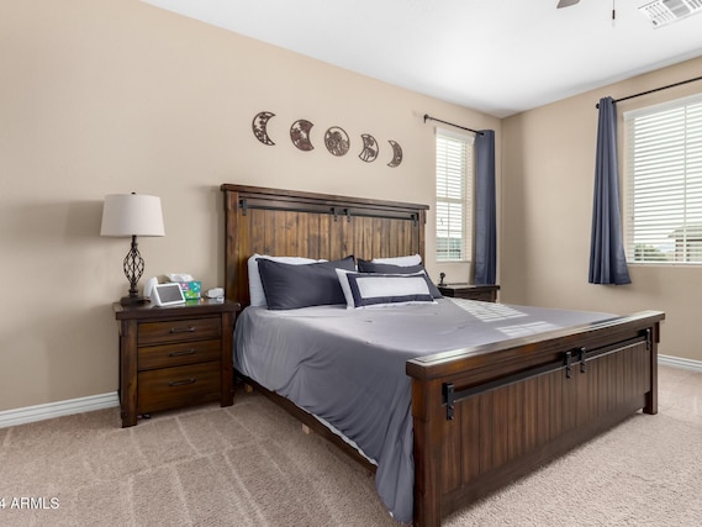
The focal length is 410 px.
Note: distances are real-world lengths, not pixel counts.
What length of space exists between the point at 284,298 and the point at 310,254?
29.4 inches

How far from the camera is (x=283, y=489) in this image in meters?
1.76

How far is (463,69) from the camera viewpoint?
3.74 metres

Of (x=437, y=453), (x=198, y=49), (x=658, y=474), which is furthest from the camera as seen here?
(x=198, y=49)

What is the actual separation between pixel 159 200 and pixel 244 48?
1450 millimetres

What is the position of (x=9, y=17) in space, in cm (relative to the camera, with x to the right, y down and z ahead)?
(-199, -143, 250)

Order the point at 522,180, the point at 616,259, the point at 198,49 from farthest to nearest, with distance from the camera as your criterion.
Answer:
the point at 522,180
the point at 616,259
the point at 198,49

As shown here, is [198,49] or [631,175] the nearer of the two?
[198,49]

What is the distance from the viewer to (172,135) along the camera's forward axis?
9.77 feet

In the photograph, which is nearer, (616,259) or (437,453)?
(437,453)

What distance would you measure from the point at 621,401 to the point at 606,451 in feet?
1.18

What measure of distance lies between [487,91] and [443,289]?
211 cm

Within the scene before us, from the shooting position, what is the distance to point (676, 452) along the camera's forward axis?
200cm

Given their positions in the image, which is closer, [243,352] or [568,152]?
[243,352]

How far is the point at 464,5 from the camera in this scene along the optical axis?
2.78m

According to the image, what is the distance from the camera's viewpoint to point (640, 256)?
3.80 m

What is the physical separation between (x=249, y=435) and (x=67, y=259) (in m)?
1.58

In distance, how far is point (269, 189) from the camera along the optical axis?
3257 millimetres

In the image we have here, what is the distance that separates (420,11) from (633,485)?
3.02m

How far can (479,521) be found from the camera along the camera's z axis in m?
1.52

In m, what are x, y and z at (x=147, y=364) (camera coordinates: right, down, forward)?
(-1.20, 0.60, 2.49)

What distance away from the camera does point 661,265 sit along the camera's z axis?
143 inches

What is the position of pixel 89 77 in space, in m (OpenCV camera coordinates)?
(-1.66, -1.19, 2.71)
